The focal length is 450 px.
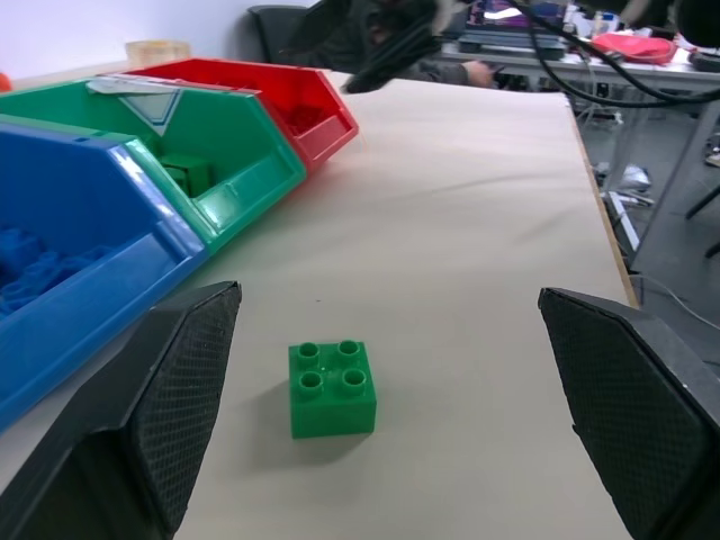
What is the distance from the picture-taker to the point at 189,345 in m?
0.072

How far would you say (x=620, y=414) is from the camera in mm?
72

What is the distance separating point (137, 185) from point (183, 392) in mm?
170

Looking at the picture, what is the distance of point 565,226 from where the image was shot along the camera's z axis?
319 mm

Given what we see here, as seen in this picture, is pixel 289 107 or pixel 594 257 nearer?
pixel 594 257

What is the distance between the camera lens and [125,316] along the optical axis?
17.2cm

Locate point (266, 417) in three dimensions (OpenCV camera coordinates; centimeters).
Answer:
(-3.7, 5.9, 17.8)

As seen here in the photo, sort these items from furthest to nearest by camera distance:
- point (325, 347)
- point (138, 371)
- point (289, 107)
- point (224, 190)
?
1. point (289, 107)
2. point (224, 190)
3. point (325, 347)
4. point (138, 371)

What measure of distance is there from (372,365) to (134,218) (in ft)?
0.442

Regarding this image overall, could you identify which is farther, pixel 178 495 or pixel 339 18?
pixel 339 18

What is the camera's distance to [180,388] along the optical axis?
68 millimetres

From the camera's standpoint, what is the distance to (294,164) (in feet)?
0.983

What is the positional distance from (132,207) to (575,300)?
200 millimetres

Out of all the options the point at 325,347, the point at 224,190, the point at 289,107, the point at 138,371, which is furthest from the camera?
the point at 289,107

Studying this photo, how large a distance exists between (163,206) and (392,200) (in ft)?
0.582

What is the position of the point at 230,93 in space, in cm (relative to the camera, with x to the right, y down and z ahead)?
(-8.7, -12.1, 29.9)

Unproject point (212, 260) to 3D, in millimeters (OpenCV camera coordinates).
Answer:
(-88, -7, 266)

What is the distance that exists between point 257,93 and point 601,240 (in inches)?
10.11

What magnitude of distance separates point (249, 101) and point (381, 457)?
0.782 ft

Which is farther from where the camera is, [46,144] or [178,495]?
[46,144]

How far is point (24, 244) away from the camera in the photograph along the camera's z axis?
0.231 m

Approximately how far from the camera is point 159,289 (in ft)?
0.615

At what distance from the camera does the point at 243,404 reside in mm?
183
